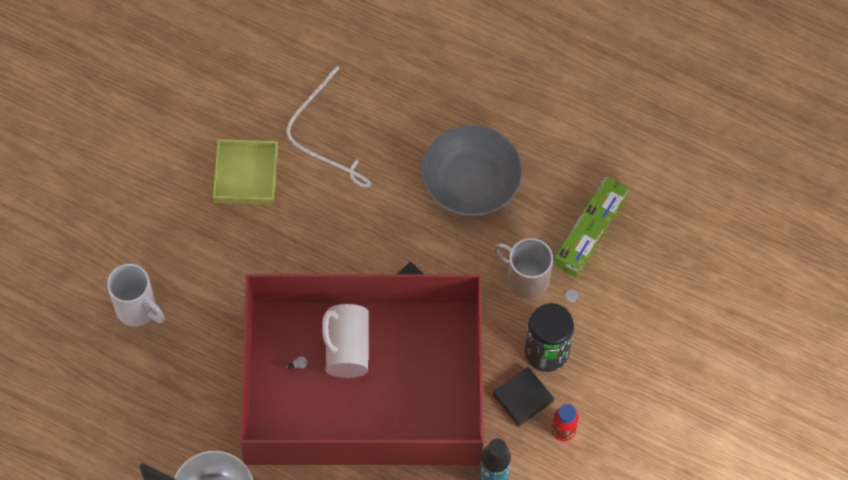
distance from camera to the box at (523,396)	3.57 m.
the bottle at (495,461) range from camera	3.42 m.
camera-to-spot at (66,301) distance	3.66 m.
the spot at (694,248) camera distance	3.71 m.
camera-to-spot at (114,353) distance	3.62 m.
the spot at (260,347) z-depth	3.62 m.
